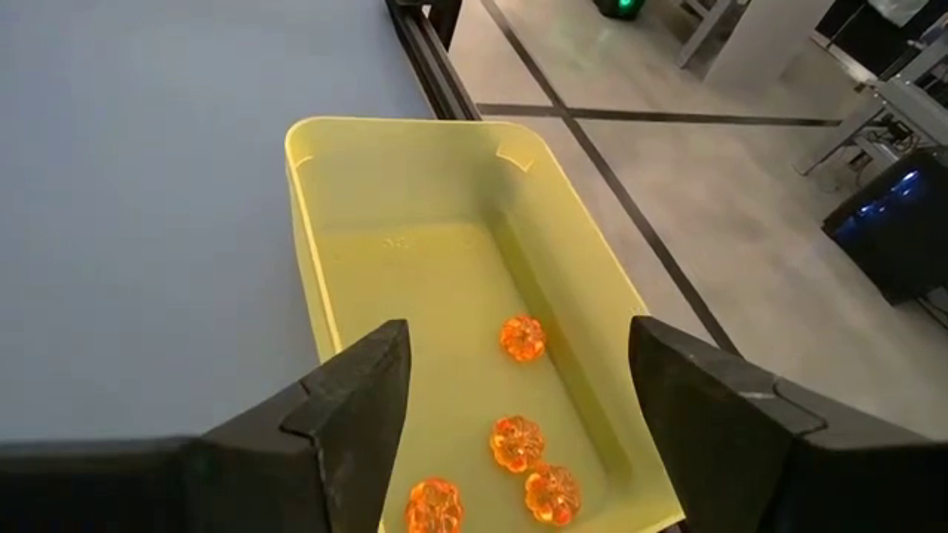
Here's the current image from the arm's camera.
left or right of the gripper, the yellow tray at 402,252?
left
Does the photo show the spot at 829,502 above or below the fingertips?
below
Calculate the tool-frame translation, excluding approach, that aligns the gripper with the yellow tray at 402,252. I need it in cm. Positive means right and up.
[-4.9, -3.0]
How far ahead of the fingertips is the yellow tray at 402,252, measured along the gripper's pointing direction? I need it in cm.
15.2
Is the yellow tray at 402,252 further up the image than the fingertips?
yes
